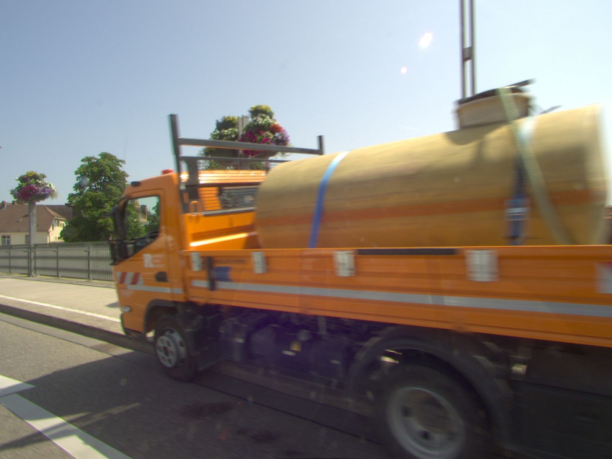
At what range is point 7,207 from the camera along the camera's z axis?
73705 mm

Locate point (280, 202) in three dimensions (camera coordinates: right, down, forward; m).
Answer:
(-0.22, -0.22, 3.18)

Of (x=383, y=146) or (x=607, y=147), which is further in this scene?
(x=383, y=146)

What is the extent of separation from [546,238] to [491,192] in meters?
0.40

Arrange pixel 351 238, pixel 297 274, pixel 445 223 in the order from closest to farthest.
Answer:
pixel 445 223 → pixel 297 274 → pixel 351 238

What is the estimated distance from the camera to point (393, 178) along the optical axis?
104 inches

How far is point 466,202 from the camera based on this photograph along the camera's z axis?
232cm

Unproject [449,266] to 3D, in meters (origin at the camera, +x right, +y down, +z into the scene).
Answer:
(0.78, 0.19, 2.01)

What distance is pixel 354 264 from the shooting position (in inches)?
91.1

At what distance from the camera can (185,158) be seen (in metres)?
3.31

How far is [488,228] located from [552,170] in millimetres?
453

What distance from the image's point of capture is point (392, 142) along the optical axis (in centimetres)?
307

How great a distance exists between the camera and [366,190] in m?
2.73

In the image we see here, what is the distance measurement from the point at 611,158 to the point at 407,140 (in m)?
1.33

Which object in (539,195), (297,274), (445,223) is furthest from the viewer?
(297,274)

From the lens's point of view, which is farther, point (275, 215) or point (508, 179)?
point (275, 215)

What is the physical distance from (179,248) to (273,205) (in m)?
1.14

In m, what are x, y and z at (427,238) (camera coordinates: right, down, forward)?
(0.82, 0.06, 2.53)

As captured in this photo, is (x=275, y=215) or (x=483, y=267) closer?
(x=483, y=267)

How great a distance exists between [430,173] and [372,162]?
505 millimetres

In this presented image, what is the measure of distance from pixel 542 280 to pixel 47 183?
1829 cm

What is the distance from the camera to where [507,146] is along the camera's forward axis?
91.0 inches

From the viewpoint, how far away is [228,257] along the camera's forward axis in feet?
12.2
